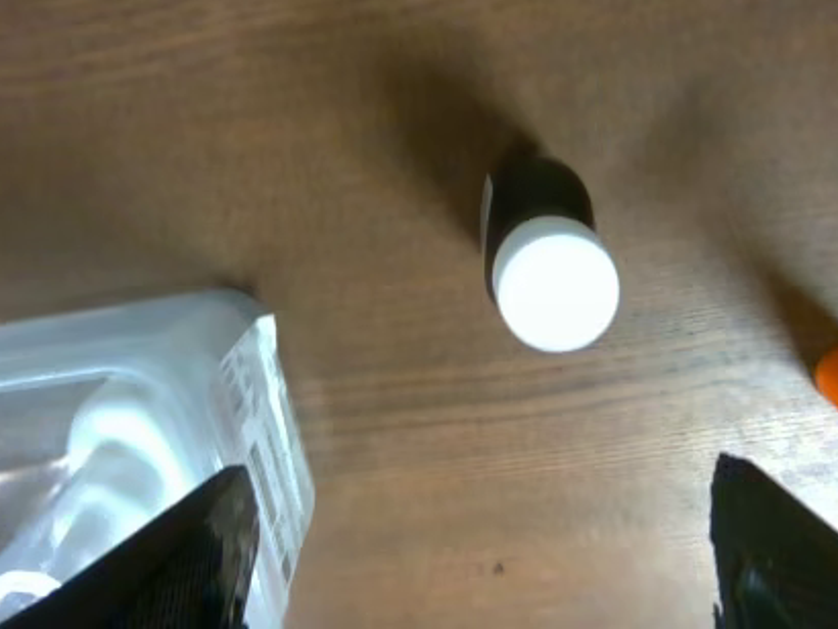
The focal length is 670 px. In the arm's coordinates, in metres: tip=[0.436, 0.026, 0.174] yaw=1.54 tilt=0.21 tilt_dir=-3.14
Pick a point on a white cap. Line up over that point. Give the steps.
White cap: pixel (552, 268)
Spot straight below the gripper: (463, 246)
Error right in the image ≈ 0.022 m
Error up in the image ≈ 0.017 m, after correcting for the viewing angle (in raw pixels, the point is below the landing spot)
Image right, in the arm's axes = (cos(yaw), sin(yaw)) = (cos(1.54), sin(1.54)) = (0.031, 1.000)
Image up, in the arm's axes = (-sin(yaw), cos(yaw)) = (-1.000, 0.031)
Move = error right * image right + error up * image up = 0.022 * (0.031, 1.000) + 0.017 * (-1.000, 0.031) = (-0.016, 0.023) m
Goal = tip + move = (0.436, 0.026) + (-0.016, 0.023) = (0.420, 0.049) m
Length of the move = sqrt((-0.016)^2 + 0.023^2) = 0.028 m
Lined up already (within 0.02 m)? 0.028 >= 0.02, so no
